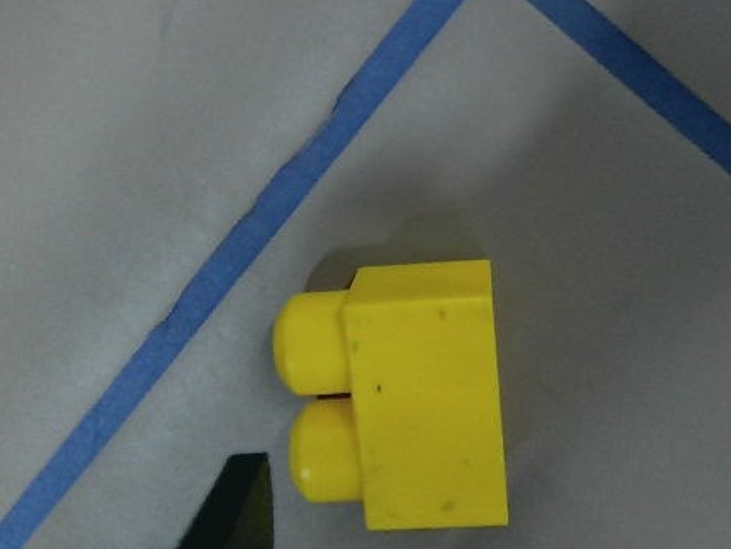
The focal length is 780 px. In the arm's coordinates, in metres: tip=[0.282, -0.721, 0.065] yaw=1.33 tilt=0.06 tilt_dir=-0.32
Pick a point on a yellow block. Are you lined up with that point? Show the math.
Yellow block: pixel (418, 375)
Spot straight below the gripper: (506, 398)
Error right in the image ≈ -0.021 m
Error up in the image ≈ 0.006 m
Image right, in the arm's axes = (cos(yaw), sin(yaw)) = (cos(1.33), sin(1.33)) = (0.238, 0.971)
Image up, in the arm's axes = (-sin(yaw), cos(yaw)) = (-0.971, 0.238)
Move = error right × image right + error up × image up = -0.021 × (0.238, 0.971) + 0.006 × (-0.971, 0.238) = (-0.011, -0.019) m
New position = tip + move = (0.282, -0.721) + (-0.011, -0.019) = (0.271, -0.740) m
Distance to move = √((-0.011)² + (-0.019)²) = 0.022 m
Lined up (within 0.02 m)? 0.022 ≥ 0.02, so no
